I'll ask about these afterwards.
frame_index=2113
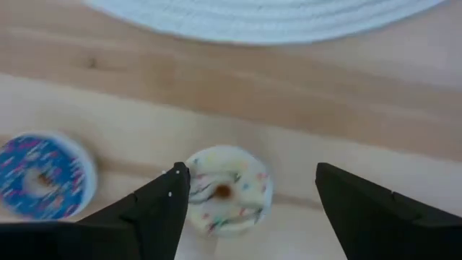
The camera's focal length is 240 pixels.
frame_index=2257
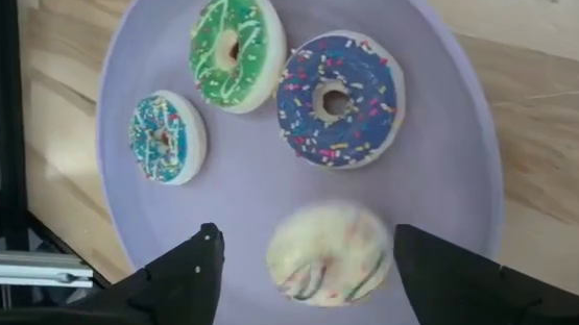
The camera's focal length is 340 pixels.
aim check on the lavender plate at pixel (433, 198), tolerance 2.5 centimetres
no
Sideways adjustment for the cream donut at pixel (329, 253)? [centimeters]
right 0.9
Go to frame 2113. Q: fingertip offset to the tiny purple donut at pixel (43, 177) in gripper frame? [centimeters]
left 10.3, down 0.5 and forward 0.3
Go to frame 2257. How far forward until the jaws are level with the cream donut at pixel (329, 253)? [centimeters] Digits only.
1.6
